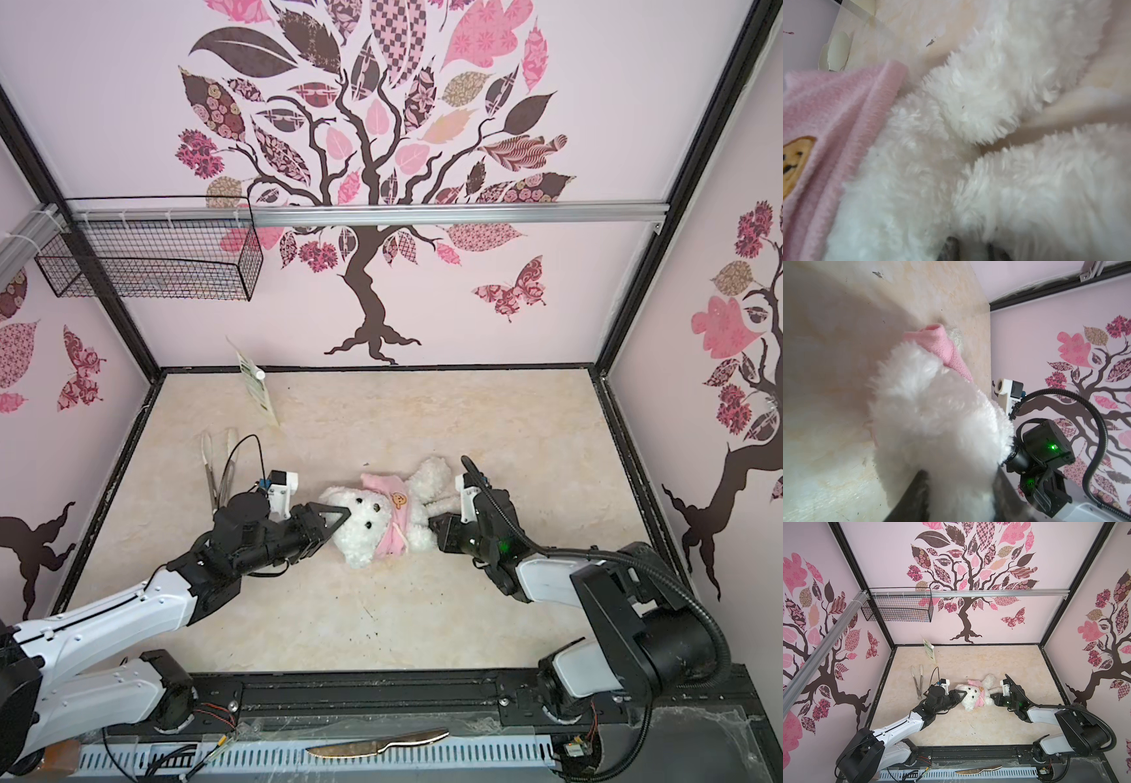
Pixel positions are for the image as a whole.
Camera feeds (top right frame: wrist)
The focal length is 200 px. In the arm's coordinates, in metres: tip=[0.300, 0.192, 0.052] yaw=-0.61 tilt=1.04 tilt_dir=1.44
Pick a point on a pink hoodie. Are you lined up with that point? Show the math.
Pink hoodie: at (804, 116)
Spot straight below the gripper: (970, 243)
Error right in the image ≈ -0.100 m
Error up in the image ≈ 0.072 m
Image right, in the arm's axes = (cos(yaw), sin(yaw)) = (cos(-0.61), sin(-0.61)) = (0.820, -0.573)
Image up, in the arm's axes = (-sin(yaw), cos(yaw)) = (0.573, 0.820)
Move = error right × image right + error up × image up = -0.100 × (0.820, -0.573) + 0.072 × (0.573, 0.820) = (-0.041, 0.116) m
Goal = tip + move = (0.300, 0.192) + (-0.041, 0.116) = (0.259, 0.308) m
Distance to move = √((-0.041)² + 0.116²) = 0.123 m
Lined up (within 0.02 m)? 0.123 ≥ 0.02, so no
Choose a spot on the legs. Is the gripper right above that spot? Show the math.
Legs: at (1004, 100)
Spot straight below the gripper: (970, 243)
Error right in the image ≈ 0.023 m
Error up in the image ≈ 0.065 m
Image right, in the arm's axes = (cos(yaw), sin(yaw)) = (cos(-0.61), sin(-0.61)) = (0.820, -0.573)
Image up, in the arm's axes = (-sin(yaw), cos(yaw)) = (0.573, 0.820)
Move = error right × image right + error up × image up = 0.023 × (0.820, -0.573) + 0.065 × (0.573, 0.820) = (0.056, 0.040) m
Goal = tip + move = (0.300, 0.192) + (0.056, 0.040) = (0.356, 0.232) m
Distance to move = √(0.056² + 0.040²) = 0.069 m
Lined up (within 0.02 m)? 0.069 ≥ 0.02, so no
